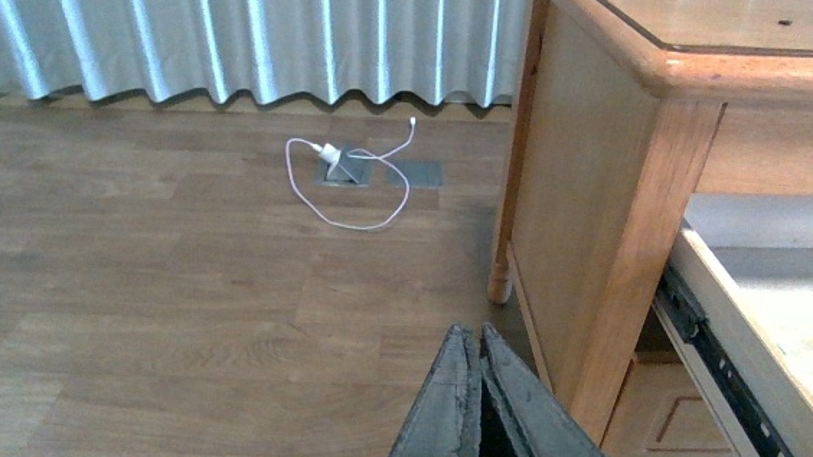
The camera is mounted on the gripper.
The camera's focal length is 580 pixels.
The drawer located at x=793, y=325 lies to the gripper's right.
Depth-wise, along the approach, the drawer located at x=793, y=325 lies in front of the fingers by 10.2 in.
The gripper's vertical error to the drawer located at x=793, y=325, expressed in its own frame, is 8.0 in down.
